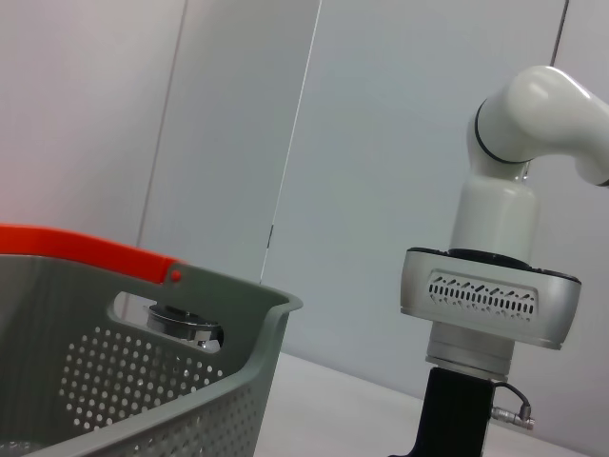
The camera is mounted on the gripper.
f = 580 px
Please report the distance between the lens and the spot at (383, 279). (in inches) A rough figure will do. Spell it out.
thirty-eight inches
Distance of the storage bin at (190, 382) from the lens? (in inches) A rough figure will do. Spell it out.
eighteen inches
Of the spot at (41, 247) and the spot at (542, 184), which sits deeper in the scene?
the spot at (542, 184)
Tell me how far it is between the spot at (542, 184) and the storage bin at (190, 382). (in inches) A rough figure will do. Spell it out.
twenty-six inches
Find the distance between the spot at (552, 418) and the camera. (in inches) A rough figure will do. Spell it out.
thirty-four inches
The spot at (556, 161) further away than the spot at (110, 65)?
yes
How far into the scene is the spot at (278, 77), counting from the camera? (in inches) A rough figure will do. Spell it out.
thirty-seven inches
